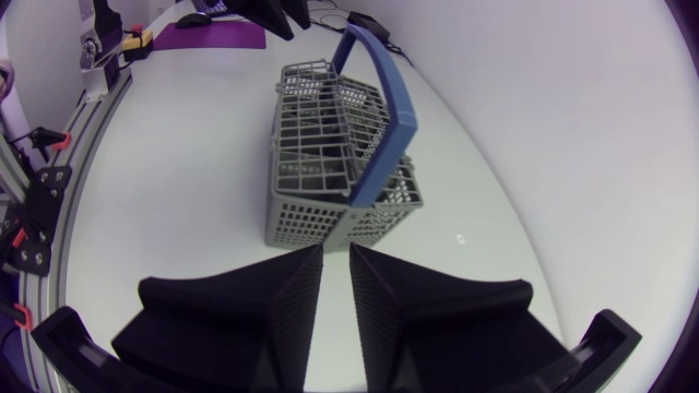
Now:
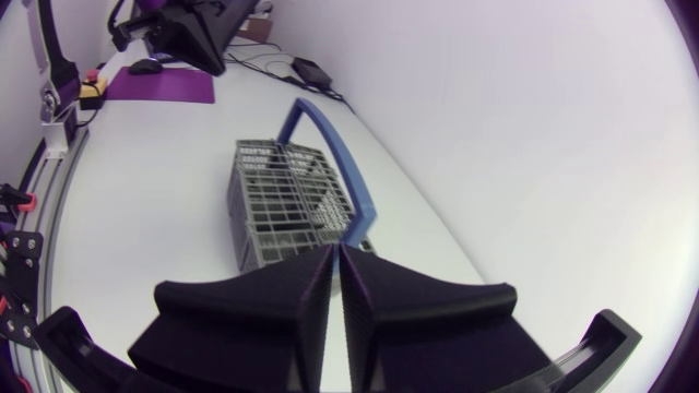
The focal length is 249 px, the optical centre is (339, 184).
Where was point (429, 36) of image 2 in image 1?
out of view
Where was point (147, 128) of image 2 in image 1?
[194, 71]
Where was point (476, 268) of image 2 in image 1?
[530, 238]
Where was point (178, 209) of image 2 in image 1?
[218, 141]
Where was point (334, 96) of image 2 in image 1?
[392, 48]
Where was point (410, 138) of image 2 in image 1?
[470, 92]
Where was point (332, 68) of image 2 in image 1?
[390, 23]
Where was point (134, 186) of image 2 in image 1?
[175, 121]
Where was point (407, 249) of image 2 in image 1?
[462, 204]
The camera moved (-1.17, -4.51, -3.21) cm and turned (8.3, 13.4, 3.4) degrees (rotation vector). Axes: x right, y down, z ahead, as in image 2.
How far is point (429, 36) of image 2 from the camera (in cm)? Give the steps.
In image 1: out of view, so can't triangulate
Estimated depth ≈ 68.3 cm
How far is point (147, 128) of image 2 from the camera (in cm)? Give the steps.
In image 1: (194, 71)
Lens distortion: too large to triangulate
Estimated depth ≈ 41.6 cm
